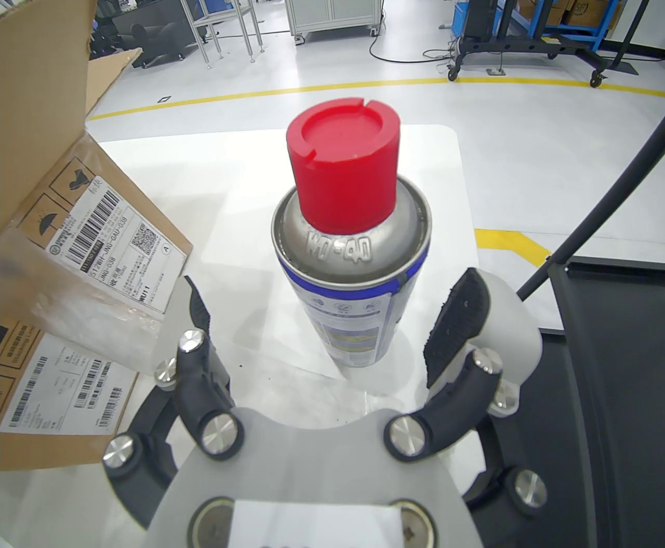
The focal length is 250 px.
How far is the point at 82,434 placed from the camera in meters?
0.183

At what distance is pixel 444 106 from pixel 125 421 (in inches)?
74.79

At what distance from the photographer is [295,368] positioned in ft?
0.724

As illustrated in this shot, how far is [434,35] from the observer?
208.3cm

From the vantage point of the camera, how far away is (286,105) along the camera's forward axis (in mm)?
1796

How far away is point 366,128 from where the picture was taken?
0.223 feet

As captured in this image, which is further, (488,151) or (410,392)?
(488,151)

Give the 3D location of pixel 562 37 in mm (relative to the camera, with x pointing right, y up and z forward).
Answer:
(1785, 1682, 1554)

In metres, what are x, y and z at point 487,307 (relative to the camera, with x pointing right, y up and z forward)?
(0.052, -0.014, 0.076)

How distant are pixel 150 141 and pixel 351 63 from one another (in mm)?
2183

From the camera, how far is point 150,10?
266.1cm

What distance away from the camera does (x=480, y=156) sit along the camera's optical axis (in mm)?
1161

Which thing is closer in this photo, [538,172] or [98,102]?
[98,102]

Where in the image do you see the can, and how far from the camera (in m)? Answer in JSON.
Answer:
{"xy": [353, 270], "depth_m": 0.081}

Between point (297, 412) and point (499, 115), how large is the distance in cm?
180.9

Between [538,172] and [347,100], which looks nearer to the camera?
[347,100]

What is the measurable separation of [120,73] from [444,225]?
34.6 cm

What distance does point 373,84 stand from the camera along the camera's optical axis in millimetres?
1751
